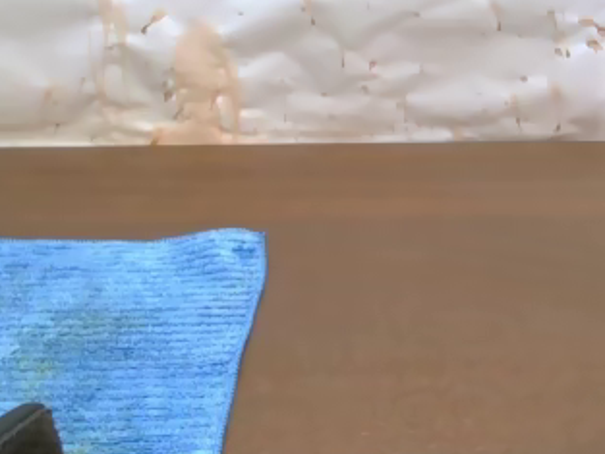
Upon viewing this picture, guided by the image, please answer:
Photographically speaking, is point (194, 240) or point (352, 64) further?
point (352, 64)

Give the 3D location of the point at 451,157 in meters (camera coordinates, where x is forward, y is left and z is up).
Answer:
(0.580, -0.141, 0.066)

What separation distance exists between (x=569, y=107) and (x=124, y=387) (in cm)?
48.1

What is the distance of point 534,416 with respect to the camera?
0.314 metres

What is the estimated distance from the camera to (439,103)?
59.9cm

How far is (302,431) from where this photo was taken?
313 mm

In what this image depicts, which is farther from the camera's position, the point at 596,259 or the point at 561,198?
the point at 561,198

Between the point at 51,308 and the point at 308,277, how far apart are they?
0.163 metres

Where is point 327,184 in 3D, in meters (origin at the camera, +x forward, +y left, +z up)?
(0.541, -0.023, 0.037)

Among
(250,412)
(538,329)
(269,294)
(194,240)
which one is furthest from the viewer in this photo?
(194,240)

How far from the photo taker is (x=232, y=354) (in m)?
0.359

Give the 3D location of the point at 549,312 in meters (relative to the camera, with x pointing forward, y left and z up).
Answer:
(0.384, -0.156, -0.053)

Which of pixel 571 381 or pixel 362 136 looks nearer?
pixel 571 381

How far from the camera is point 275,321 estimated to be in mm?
388

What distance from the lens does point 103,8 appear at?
0.573 metres

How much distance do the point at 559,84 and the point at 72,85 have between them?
46.6 cm

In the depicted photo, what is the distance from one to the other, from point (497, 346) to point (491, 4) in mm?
339

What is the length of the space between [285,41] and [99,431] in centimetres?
38.7

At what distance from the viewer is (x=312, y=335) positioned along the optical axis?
375 millimetres

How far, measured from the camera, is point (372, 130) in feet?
2.017

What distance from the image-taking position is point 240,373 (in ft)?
1.150

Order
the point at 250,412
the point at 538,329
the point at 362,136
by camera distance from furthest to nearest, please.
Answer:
1. the point at 362,136
2. the point at 538,329
3. the point at 250,412

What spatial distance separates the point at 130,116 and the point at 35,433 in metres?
0.555
